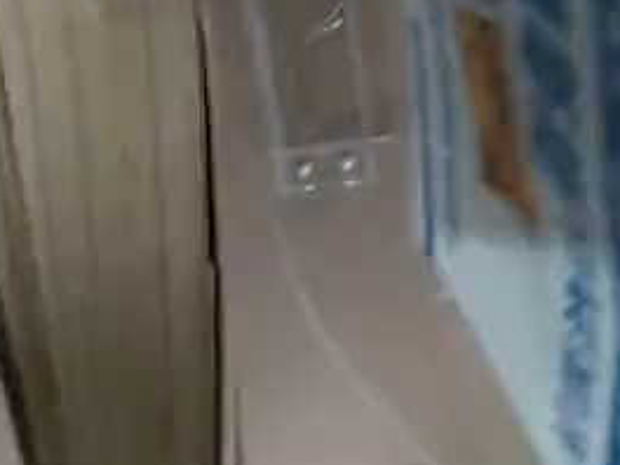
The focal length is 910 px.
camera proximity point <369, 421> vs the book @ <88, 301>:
the book @ <88, 301>
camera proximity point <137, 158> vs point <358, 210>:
point <137, 158>
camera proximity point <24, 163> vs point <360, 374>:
point <24, 163>
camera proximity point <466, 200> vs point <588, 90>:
point <588, 90>
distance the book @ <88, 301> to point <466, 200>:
20 cm
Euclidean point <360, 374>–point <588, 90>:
35 cm
